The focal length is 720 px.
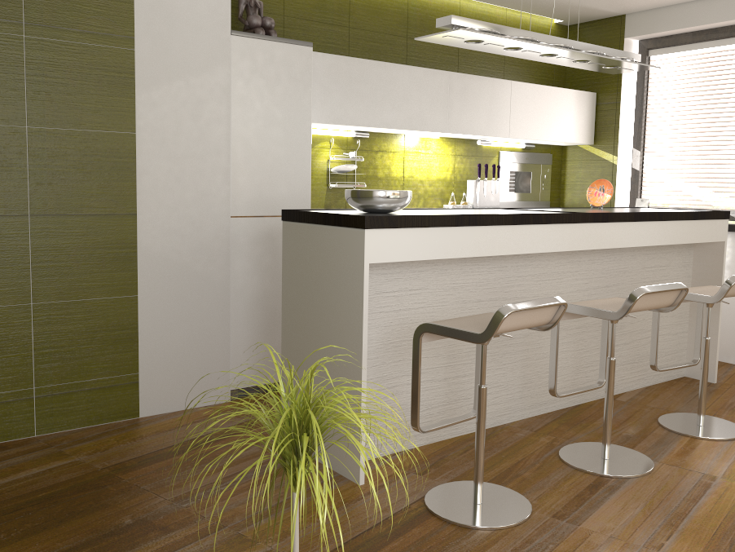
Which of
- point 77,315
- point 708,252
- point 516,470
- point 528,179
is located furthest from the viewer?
point 528,179

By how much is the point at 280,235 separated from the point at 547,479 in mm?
2020

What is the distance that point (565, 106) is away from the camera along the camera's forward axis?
19.3ft

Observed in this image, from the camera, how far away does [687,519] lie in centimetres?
283

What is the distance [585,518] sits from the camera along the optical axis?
2.81 m

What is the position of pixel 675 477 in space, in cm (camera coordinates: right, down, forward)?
(136, 89, 324)

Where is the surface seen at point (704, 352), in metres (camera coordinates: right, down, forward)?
(1.78, 0.40, 3.87)

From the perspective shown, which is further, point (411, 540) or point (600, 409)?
point (600, 409)

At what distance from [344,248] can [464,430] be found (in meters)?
1.27

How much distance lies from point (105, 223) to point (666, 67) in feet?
15.0

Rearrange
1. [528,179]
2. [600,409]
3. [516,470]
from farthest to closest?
[528,179] → [600,409] → [516,470]

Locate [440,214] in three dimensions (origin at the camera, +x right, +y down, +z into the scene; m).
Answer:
(0.32, -0.27, 3.17)

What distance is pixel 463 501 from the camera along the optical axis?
2913 mm

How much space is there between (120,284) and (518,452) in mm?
2159

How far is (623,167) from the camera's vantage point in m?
6.08

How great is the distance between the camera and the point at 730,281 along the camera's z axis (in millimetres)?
3541

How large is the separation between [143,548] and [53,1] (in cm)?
249

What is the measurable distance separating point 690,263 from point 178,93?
346 cm

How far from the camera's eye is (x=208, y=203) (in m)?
3.94

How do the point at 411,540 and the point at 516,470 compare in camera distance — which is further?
the point at 516,470

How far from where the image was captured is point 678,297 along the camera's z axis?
328 centimetres

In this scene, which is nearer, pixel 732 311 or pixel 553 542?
pixel 553 542

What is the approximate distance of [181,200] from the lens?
12.6 feet
